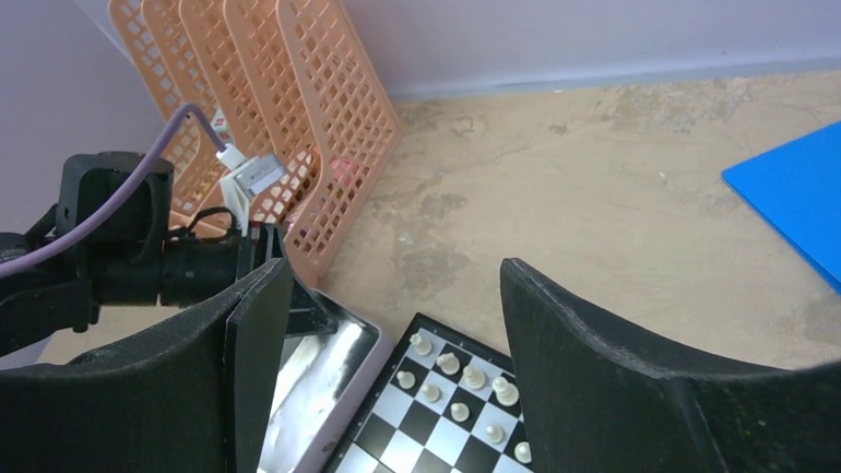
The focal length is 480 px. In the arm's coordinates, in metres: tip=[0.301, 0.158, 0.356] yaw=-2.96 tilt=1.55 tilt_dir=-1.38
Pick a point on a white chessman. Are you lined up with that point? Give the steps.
White chessman: pixel (505, 390)
Going straight down, the gripper lands at: (537, 463)
Gap right in the picture ~ -0.012 m
Gap up in the picture ~ 0.049 m
Picture right, in the arm's axes = (cos(yaw), sin(yaw)) = (cos(-2.96), sin(-2.96)) = (-0.984, -0.181)
Picture up, in the arm's axes = (-sin(yaw), cos(yaw)) = (0.181, -0.984)
Move = gap right * picture right + gap up * picture up = -0.012 * (-0.984, -0.181) + 0.049 * (0.181, -0.984) = (0.021, -0.046) m
Goal = tip + move = (0.301, 0.158) + (0.021, -0.046) = (0.322, 0.112) m
Distance to move = sqrt(0.021**2 + (-0.046)**2) = 0.051 m
Lined up (within 0.02 m)? 0.051 >= 0.02, so no
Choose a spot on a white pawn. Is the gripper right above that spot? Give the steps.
White pawn: pixel (421, 344)
Going straight down, the gripper lands at: (537, 463)
Gap right in the picture ~ -0.092 m
Gap up in the picture ~ 0.109 m
Picture right, in the arm's axes = (cos(yaw), sin(yaw)) = (cos(-2.96), sin(-2.96)) = (-0.984, -0.181)
Picture up, in the arm's axes = (-sin(yaw), cos(yaw)) = (0.181, -0.984)
Move = gap right * picture right + gap up * picture up = -0.092 * (-0.984, -0.181) + 0.109 * (0.181, -0.984) = (0.110, -0.091) m
Goal = tip + move = (0.301, 0.158) + (0.110, -0.091) = (0.411, 0.067) m
Distance to move = sqrt(0.110**2 + (-0.091)**2) = 0.143 m
Lined up (within 0.02 m)? 0.143 >= 0.02, so no
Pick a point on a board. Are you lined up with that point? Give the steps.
Board: pixel (405, 437)
Going straight down, the gripper lands at: (537, 463)
Gap right in the picture ~ -0.114 m
Gap up in the picture ~ 0.026 m
Picture right, in the arm's axes = (cos(yaw), sin(yaw)) = (cos(-2.96), sin(-2.96)) = (-0.984, -0.181)
Picture up, in the arm's axes = (-sin(yaw), cos(yaw)) = (0.181, -0.984)
Move = gap right * picture right + gap up * picture up = -0.114 * (-0.984, -0.181) + 0.026 * (0.181, -0.984) = (0.117, -0.005) m
Goal = tip + move = (0.301, 0.158) + (0.117, -0.005) = (0.418, 0.153) m
Distance to move = sqrt(0.117**2 + (-0.005)**2) = 0.117 m
Lined up (within 0.02 m)? 0.117 >= 0.02, so no
